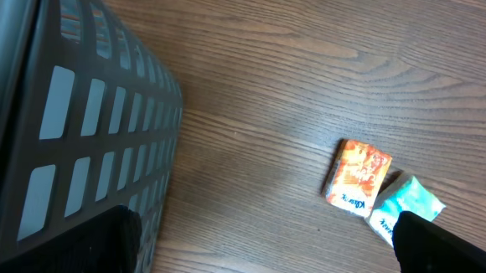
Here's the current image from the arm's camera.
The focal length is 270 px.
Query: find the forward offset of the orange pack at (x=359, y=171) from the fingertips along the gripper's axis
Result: 18.0cm
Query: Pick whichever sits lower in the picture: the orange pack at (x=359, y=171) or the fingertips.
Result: the fingertips
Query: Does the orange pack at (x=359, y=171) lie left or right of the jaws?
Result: right
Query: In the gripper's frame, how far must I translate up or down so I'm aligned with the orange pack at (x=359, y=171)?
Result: down by 10.6cm
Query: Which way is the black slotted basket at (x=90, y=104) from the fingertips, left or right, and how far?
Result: left by 7.6cm
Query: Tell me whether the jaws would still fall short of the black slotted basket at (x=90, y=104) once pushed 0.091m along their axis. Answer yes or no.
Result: no
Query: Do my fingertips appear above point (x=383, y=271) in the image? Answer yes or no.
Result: yes
